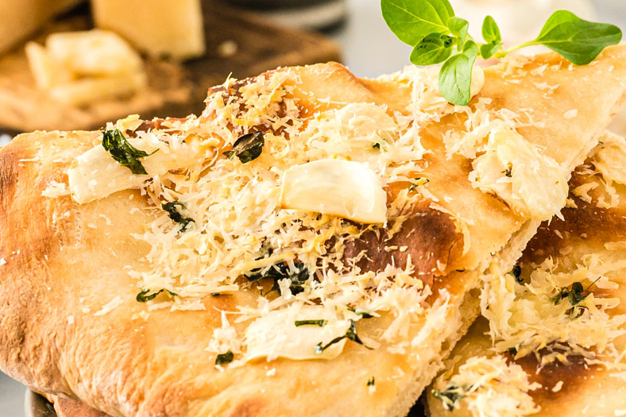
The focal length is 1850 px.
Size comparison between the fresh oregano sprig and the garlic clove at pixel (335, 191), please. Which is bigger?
Going with the fresh oregano sprig.
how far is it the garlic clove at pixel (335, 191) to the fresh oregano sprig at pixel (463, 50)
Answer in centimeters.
I get 4.6cm.
